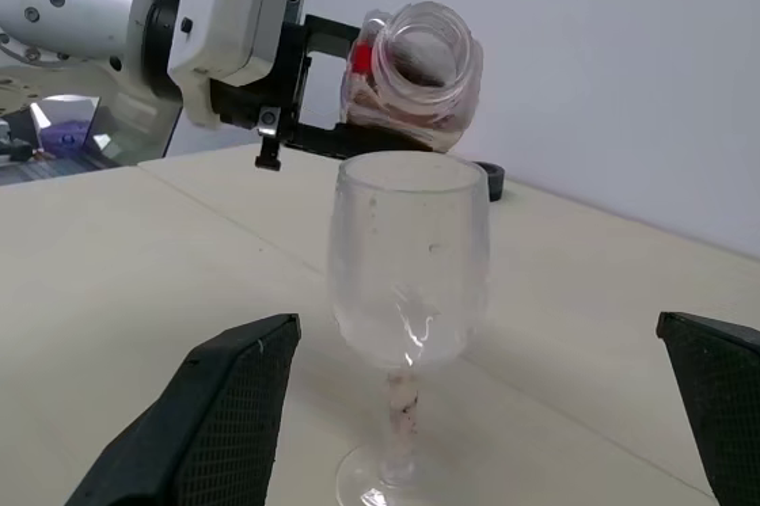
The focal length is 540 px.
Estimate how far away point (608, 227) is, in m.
0.619
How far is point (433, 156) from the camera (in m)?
0.206
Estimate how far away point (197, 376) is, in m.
0.071
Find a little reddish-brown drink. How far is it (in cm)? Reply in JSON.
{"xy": [402, 110], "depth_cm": 22.1}
